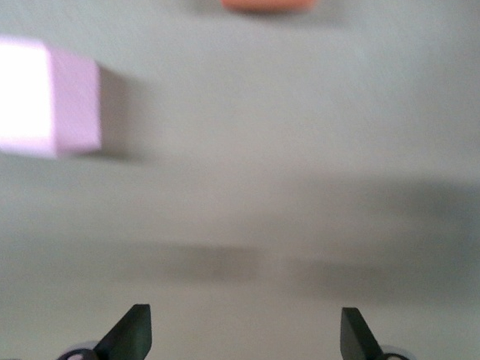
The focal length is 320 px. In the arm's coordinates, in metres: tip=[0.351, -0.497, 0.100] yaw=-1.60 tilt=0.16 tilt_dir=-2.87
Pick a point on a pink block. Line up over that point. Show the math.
Pink block: at (48, 85)
Going straight down, the gripper lands at: (248, 246)
Error right in the picture ≈ -0.107 m
Error up in the picture ≈ 0.121 m
Picture right, in the arm's axes = (cos(yaw), sin(yaw)) = (cos(-1.60), sin(-1.60)) = (-0.029, -1.000)
Picture up, in the arm's axes = (-sin(yaw), cos(yaw)) = (1.000, -0.029)
Move = error right × picture right + error up × picture up = -0.107 × (-0.029, -1.000) + 0.121 × (1.000, -0.029) = (0.124, 0.103) m
New position = tip + move = (0.351, -0.497) + (0.124, 0.103) = (0.475, -0.394) m
Distance to move = √(0.124² + 0.103²) = 0.161 m
Lined up to begin with (within 0.02 m)? 0.161 ≥ 0.02, so no
